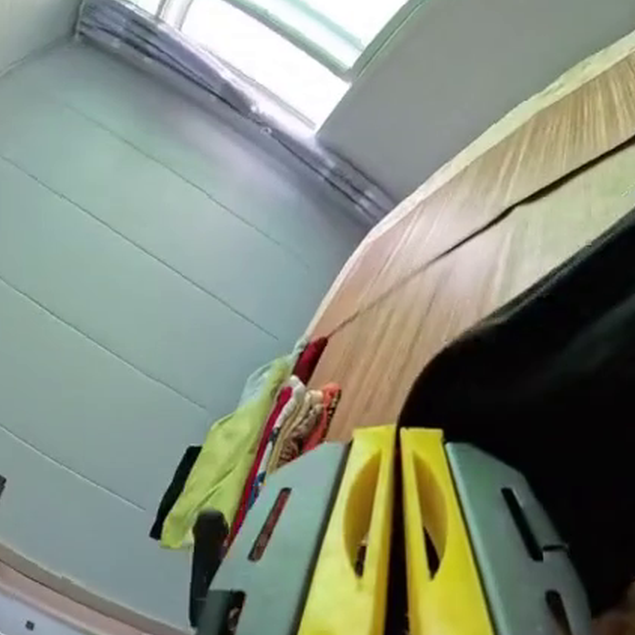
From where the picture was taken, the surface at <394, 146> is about 2.59 m away.
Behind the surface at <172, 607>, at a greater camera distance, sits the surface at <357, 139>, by 1.04 m.
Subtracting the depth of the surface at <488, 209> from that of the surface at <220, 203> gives 1.75 m.
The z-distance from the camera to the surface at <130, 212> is 2.36 m.
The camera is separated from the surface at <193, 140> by 2.76 m.
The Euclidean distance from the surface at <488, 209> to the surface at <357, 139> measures 2.00 m.
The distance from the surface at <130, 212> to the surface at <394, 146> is 1.58 m.
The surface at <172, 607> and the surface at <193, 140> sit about 2.73 m from each other.
